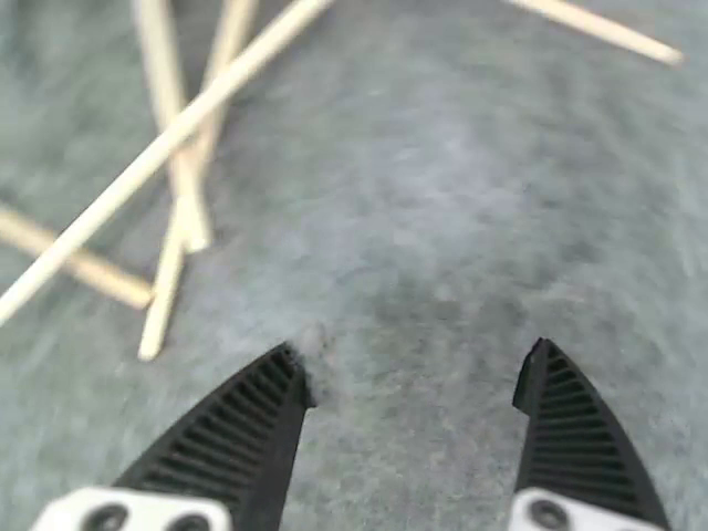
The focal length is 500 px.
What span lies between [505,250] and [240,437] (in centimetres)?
11.6

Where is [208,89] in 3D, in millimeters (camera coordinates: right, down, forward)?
(-48, -54, 152)

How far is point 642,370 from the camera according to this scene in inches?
7.17

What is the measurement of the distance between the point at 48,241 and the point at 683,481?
23.4 centimetres

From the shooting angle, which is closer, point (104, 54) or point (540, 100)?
point (104, 54)

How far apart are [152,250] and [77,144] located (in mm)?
39

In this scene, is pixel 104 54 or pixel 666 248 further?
pixel 666 248

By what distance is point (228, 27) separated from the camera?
0.508 ft

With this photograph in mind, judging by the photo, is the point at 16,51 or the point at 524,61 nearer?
the point at 16,51

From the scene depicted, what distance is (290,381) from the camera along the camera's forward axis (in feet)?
0.369

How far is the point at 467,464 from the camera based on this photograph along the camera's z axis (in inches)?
6.76

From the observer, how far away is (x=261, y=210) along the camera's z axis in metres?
0.164

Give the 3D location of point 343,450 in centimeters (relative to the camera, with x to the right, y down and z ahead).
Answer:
(-0.7, 6.2, 16.7)

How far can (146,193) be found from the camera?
6.22 inches

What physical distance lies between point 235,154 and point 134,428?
0.093 metres

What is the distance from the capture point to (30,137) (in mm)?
153

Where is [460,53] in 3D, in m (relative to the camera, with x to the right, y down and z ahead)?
(0.033, -0.073, 0.172)

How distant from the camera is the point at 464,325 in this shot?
173 millimetres

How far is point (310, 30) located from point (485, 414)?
0.142 meters

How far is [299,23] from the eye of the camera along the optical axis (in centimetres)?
15.8
